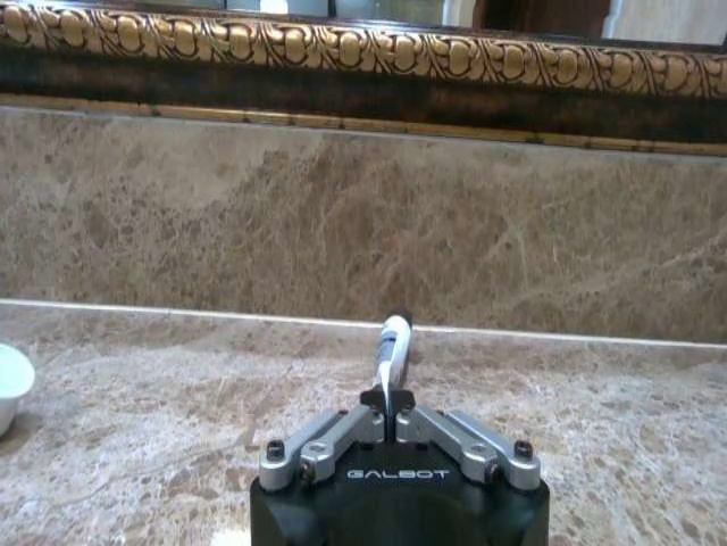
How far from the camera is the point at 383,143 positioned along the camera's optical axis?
29.0cm

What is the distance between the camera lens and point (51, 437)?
0.21 meters

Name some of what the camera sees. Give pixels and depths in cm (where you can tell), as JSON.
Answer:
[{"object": "white tube", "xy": [392, 353]}, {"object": "marble counter", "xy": [172, 386], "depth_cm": 24.6}]

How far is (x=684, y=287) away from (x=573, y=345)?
0.10 m

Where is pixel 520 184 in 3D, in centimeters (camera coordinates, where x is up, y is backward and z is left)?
(5.8, -29.7, -12.4)

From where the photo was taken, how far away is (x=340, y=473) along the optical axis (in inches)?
5.02

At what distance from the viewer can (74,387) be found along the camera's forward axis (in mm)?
240

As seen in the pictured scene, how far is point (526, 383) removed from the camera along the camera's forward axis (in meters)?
0.27

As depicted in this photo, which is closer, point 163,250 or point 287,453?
point 287,453

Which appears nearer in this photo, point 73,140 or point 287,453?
point 287,453

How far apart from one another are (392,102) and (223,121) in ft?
0.43

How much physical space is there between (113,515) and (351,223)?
0.21m

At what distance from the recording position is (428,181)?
296 mm

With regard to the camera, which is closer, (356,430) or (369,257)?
(356,430)

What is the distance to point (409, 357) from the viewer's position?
290mm

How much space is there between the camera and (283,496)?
118 millimetres

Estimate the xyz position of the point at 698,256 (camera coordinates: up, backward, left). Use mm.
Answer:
(16, -312, -282)

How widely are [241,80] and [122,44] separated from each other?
0.08m
